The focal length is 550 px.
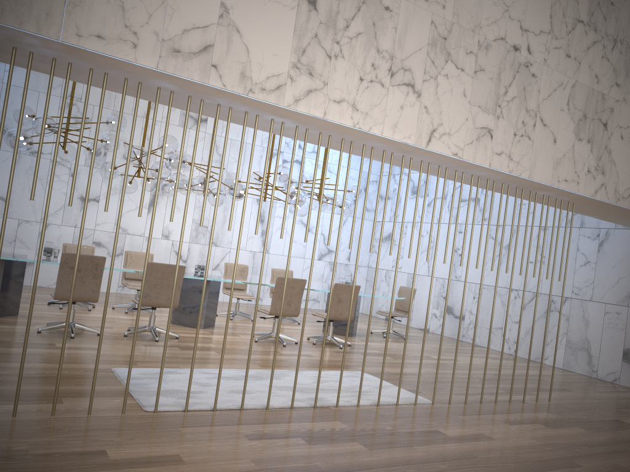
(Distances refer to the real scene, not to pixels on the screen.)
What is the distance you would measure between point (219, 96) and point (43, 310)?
215 inches

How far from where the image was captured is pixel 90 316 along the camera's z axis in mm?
8134

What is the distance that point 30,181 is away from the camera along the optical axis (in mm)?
10523

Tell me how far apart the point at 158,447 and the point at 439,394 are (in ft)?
12.0

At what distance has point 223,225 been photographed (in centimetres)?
1256

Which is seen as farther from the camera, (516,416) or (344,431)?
(516,416)

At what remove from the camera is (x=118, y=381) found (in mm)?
4875

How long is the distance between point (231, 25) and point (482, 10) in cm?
271

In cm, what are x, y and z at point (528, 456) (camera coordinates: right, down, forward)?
(172, 178, 440)

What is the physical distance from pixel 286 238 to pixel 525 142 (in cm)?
823

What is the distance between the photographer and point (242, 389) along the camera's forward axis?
5.09 m

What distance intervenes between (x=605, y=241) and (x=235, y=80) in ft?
24.9

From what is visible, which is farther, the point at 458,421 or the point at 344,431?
the point at 458,421

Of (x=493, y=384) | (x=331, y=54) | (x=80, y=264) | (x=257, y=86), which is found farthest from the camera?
(x=493, y=384)

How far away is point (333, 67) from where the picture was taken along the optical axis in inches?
179

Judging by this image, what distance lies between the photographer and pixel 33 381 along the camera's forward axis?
14.9ft

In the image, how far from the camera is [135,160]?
742 centimetres

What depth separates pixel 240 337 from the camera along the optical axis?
8.09m

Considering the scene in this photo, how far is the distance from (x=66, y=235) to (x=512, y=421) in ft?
29.6

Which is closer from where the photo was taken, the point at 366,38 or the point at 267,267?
the point at 366,38

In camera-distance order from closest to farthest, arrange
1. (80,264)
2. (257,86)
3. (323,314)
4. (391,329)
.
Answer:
(257,86) < (80,264) < (323,314) < (391,329)

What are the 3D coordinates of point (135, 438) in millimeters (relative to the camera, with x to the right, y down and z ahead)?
(-1186, 1340, 3607)

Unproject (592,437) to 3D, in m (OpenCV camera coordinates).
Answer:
(2.68, 1.95, 5.27)
